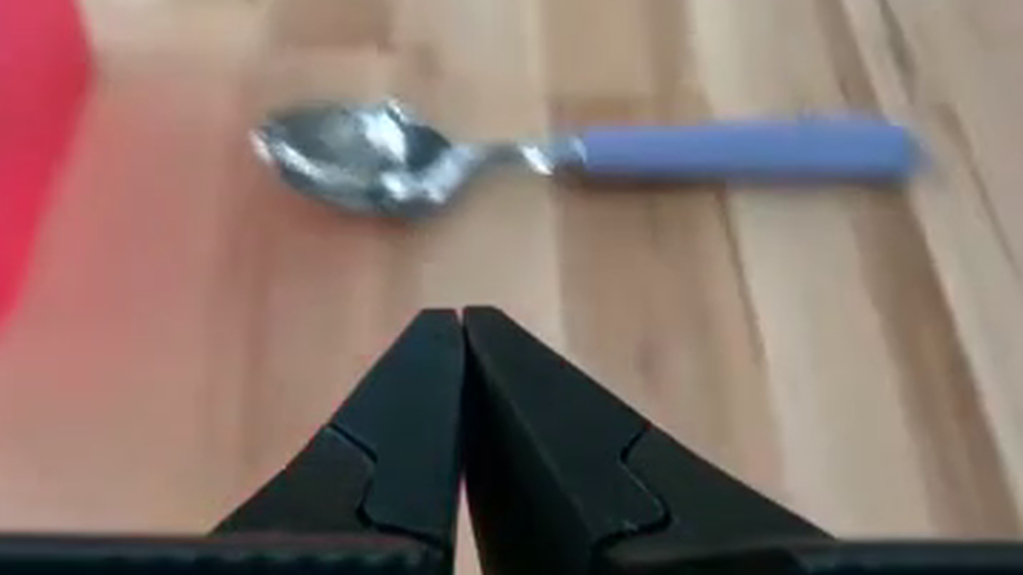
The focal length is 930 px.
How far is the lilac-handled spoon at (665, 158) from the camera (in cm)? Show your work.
Actual span: about 16.6 cm
Opposite edges: (264, 158), (921, 158)
Apparent span = 921 - 264 = 657 px
Distance = focal length * actual span / apparent span = 930 * 16.6 / 657 = 23.5 cm
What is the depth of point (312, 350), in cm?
21.9
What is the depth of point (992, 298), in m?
0.211
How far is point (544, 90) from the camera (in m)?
0.260
